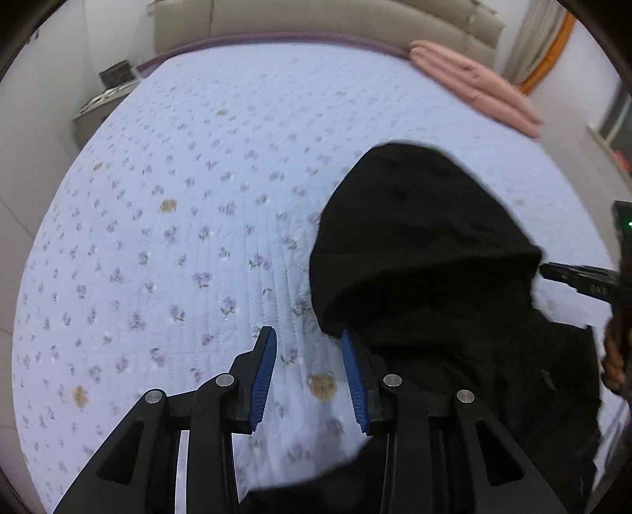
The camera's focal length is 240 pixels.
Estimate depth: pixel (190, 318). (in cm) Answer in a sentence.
From where the picture was taken, pixel (190, 318) is about 17.3 centimeters away.

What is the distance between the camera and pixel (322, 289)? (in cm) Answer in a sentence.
The range from the camera to pixel (322, 289) is 16.3 centimeters.

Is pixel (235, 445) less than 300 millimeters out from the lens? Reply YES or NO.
YES

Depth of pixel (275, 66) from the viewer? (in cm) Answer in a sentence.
Pixel (275, 66) is at a depth of 49.7 centimeters.

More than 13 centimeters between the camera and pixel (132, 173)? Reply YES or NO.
YES

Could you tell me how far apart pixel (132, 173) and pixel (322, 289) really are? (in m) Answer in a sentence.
The direct distance between pixel (132, 173) and pixel (322, 289) works out to 0.292 meters.

